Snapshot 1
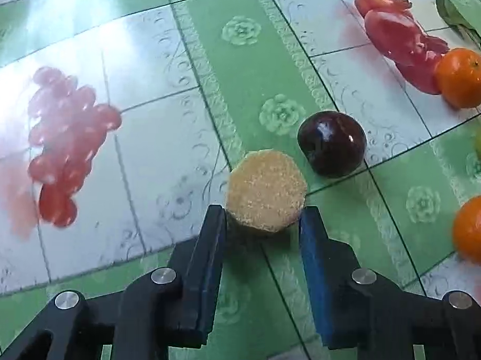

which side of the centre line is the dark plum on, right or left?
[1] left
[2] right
[2] right
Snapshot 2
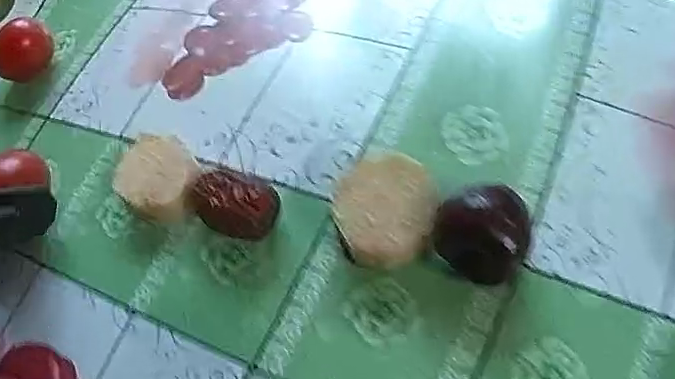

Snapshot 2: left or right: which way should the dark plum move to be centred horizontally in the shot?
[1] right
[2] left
[2] left
